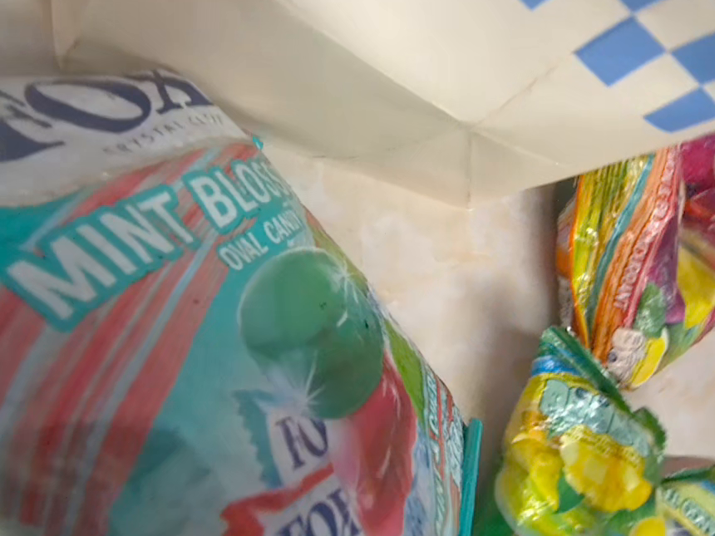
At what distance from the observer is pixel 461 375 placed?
0.215m

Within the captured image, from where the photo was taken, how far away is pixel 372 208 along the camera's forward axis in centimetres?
19.9

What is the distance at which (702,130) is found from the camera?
123mm

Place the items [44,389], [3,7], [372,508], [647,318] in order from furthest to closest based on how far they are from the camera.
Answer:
[647,318], [3,7], [372,508], [44,389]

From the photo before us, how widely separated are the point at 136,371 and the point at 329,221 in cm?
12.0

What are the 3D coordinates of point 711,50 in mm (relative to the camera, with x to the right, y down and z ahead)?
(64, -37, 100)

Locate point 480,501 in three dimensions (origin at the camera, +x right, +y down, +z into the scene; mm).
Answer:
(47, 82, 210)

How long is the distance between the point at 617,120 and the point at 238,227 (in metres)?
0.085

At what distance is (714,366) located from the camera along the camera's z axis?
12.97 inches

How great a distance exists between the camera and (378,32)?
0.352ft

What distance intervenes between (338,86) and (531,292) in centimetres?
14.9

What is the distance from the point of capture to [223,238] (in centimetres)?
9.5

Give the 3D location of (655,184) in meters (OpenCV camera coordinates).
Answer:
(0.115, -0.030, 0.213)

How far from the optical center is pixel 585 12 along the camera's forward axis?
0.315 feet

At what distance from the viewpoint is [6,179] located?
76mm

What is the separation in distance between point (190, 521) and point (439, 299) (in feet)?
0.505

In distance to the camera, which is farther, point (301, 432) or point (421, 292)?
point (421, 292)

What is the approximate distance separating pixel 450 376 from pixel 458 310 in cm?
2.4

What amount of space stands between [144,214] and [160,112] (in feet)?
0.098

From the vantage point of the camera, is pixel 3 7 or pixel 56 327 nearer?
pixel 56 327

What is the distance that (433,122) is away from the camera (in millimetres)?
135

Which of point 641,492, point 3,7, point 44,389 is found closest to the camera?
point 44,389

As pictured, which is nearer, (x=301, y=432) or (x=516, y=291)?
(x=301, y=432)
